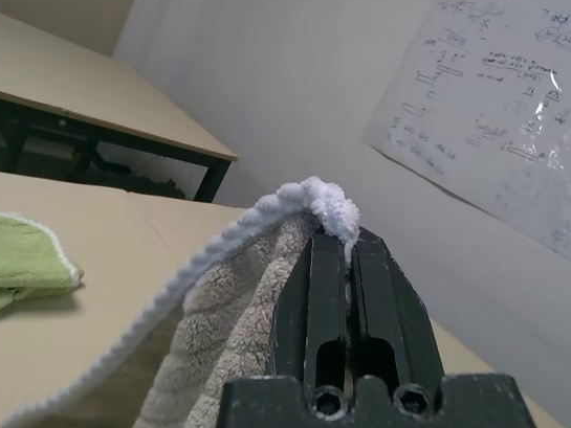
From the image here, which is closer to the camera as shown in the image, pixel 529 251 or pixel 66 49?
pixel 529 251

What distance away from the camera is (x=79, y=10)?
2400 mm

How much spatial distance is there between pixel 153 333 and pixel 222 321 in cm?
4.0

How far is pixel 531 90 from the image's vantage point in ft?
4.161

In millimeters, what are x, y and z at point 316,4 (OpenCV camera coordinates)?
(148, -969, 1868)

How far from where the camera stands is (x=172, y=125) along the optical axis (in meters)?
1.650

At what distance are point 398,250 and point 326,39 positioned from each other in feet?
3.279

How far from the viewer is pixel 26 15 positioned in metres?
2.258

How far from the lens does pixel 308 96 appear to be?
187.9 centimetres

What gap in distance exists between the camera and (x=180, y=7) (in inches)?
100.14

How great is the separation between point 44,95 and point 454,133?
4.299ft

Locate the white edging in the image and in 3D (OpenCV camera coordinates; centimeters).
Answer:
(319, 204), at (0.9, -0.3, 11.2)

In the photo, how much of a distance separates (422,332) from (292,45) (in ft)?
6.727

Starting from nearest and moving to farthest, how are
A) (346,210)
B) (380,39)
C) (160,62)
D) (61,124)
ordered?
1. (346,210)
2. (61,124)
3. (380,39)
4. (160,62)

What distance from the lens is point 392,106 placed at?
62.80 inches

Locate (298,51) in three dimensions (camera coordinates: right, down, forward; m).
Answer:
(0.063, -0.772, 1.933)

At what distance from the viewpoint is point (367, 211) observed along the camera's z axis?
64.74 inches

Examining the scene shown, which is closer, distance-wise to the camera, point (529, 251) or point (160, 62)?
point (529, 251)
